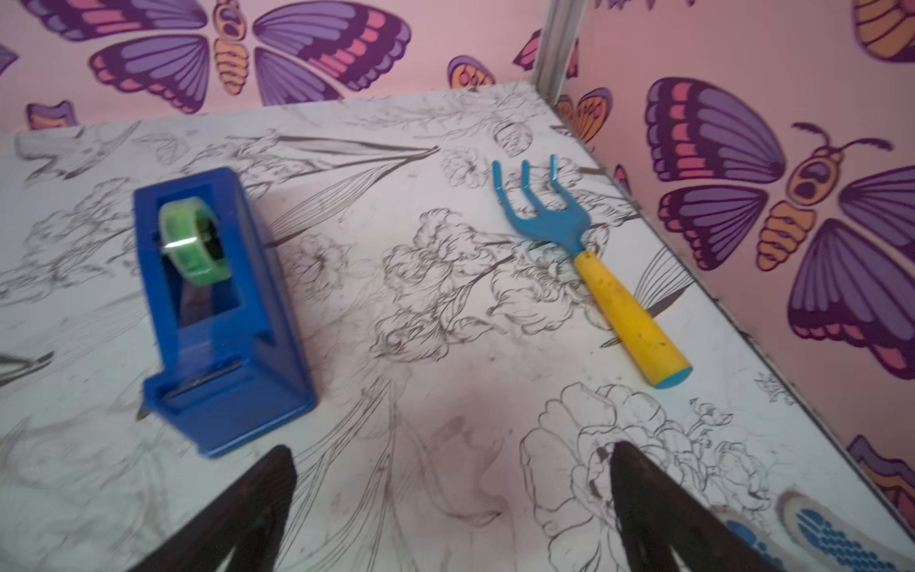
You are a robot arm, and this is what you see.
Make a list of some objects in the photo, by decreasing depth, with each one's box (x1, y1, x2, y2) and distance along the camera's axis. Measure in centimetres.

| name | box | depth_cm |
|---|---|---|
| toy garden fork | [493, 155, 692, 388] | 19.5 |
| blue tape dispenser | [134, 168, 317, 457] | 14.3 |

